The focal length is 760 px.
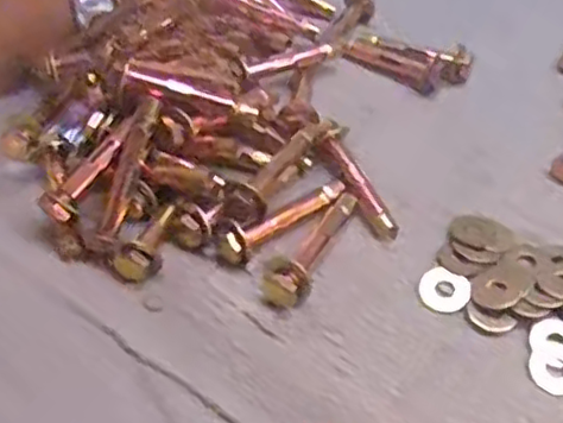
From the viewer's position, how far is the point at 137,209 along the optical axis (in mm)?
319

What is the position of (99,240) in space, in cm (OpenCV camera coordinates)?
(-7.4, 1.2, 31.3)

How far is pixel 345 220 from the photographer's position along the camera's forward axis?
0.335 metres

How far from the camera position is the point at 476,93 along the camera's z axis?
15.94 inches

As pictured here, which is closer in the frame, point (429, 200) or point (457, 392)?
point (457, 392)

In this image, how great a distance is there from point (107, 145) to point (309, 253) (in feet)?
0.316

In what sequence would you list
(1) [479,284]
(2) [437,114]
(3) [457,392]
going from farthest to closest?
(2) [437,114] → (1) [479,284] → (3) [457,392]

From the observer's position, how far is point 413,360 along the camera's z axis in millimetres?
292

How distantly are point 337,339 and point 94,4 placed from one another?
21.7 centimetres

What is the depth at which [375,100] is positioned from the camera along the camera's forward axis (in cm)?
38.8

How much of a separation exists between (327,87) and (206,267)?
0.128 meters

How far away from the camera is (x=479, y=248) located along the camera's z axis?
32.7 cm

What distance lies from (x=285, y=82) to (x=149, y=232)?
0.378ft

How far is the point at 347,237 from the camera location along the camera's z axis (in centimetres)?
33.0

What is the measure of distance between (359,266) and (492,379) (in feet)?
0.234

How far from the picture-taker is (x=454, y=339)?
0.302 metres

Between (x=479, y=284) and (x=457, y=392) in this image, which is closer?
(x=457, y=392)

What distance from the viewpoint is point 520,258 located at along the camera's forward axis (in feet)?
1.062

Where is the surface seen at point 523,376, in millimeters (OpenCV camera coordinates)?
(94, 64, 291)

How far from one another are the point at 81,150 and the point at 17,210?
0.165ft

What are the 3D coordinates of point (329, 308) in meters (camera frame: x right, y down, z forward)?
(0.019, 0.039, 0.305)

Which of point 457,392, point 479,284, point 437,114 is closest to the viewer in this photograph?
point 457,392

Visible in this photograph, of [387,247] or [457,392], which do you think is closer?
[457,392]
